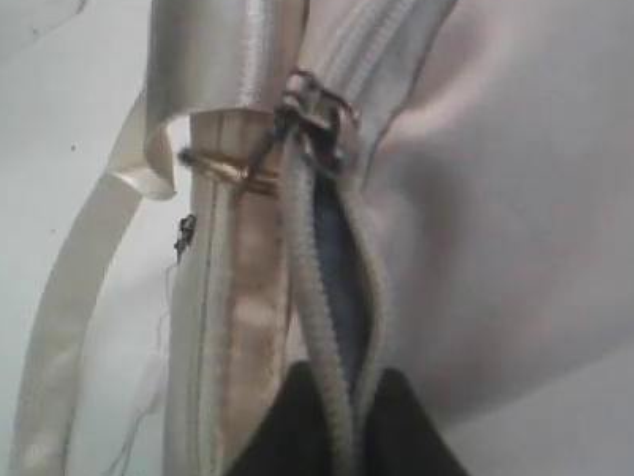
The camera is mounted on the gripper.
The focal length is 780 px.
Seen from the camera, the spot at (x=155, y=443) lies at a depth of 0.28 meters.
The spot at (x=369, y=399) sits 0.10 meters from the camera.
The camera is separated from the spot at (x=35, y=92) by 0.33 meters.
The distance from the spot at (x=24, y=173) to the spot at (x=116, y=430) is 0.11 meters.
The estimated depth of the spot at (x=30, y=181) from the camera is 0.31 meters.
